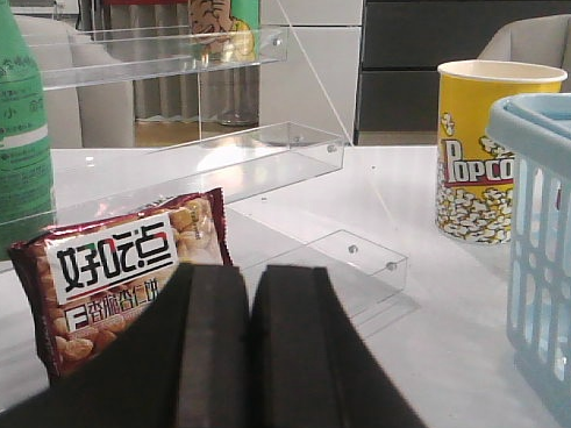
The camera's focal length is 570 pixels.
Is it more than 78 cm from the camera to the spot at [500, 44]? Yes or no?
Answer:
yes
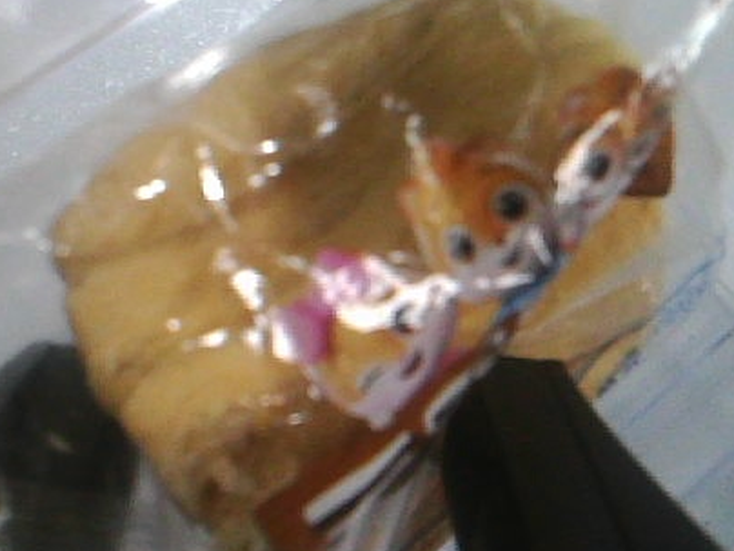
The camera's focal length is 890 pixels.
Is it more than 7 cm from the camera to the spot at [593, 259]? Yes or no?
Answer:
yes
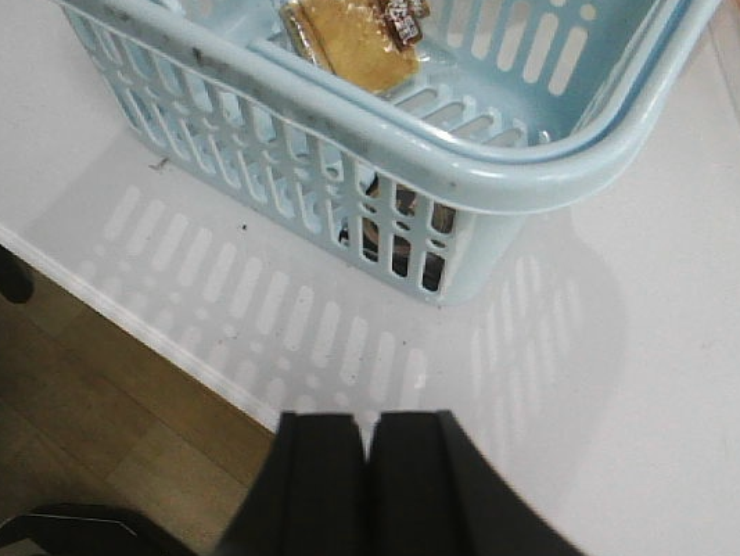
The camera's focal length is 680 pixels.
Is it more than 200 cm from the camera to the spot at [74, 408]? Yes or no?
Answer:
no
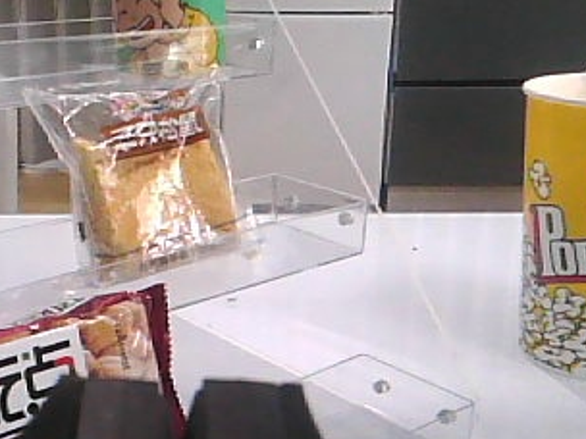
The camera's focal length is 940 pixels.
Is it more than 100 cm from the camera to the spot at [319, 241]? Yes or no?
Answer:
no
